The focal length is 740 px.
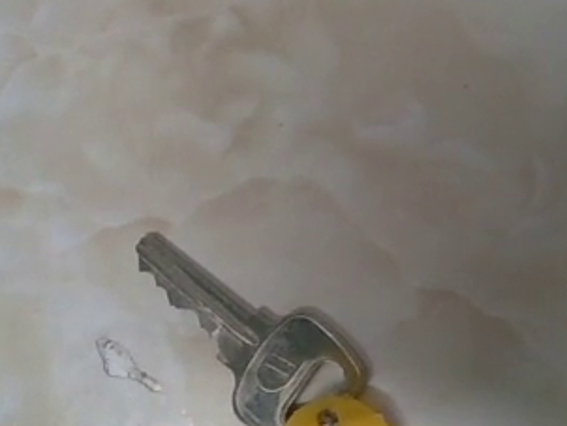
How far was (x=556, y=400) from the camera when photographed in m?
0.12

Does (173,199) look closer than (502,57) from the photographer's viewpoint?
No

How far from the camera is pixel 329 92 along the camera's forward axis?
0.438ft

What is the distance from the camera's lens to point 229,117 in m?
0.14

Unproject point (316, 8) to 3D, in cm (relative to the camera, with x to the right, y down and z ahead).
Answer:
(0.6, -3.7, 13.5)

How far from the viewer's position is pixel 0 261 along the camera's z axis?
0.17m

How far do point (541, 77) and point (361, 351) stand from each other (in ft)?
0.19

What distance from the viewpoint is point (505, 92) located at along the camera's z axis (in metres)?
0.12

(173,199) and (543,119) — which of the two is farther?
(173,199)

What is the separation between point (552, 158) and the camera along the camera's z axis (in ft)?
0.39

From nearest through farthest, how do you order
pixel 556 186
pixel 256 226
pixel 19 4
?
pixel 556 186 → pixel 256 226 → pixel 19 4

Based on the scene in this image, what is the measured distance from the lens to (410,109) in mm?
127

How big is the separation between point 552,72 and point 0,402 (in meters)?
0.13

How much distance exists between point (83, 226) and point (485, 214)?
0.272 feet

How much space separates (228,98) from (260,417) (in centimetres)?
6.1

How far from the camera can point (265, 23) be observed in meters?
0.14

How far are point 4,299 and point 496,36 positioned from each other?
0.384 feet

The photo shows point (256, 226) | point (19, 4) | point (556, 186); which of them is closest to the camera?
point (556, 186)

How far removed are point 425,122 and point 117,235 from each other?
67mm

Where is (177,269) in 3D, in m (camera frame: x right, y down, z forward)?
(-0.020, 0.011, 0.148)

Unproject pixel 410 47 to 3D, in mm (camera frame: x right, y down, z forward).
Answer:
(22, -29, 127)

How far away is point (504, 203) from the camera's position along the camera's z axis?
121 mm
